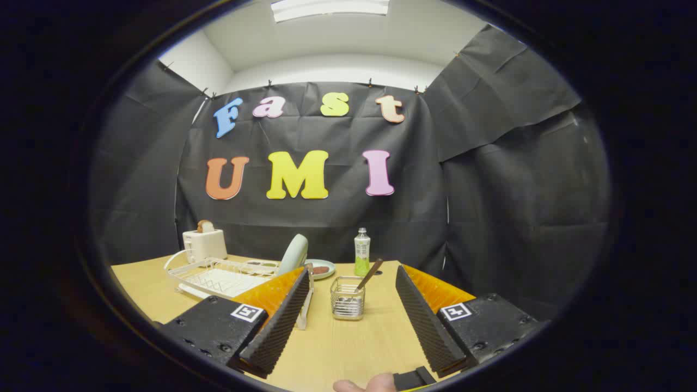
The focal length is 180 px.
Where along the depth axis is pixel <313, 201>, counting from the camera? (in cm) 91.6
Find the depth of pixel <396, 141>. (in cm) 100.4
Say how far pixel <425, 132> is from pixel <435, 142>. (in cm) 10.4
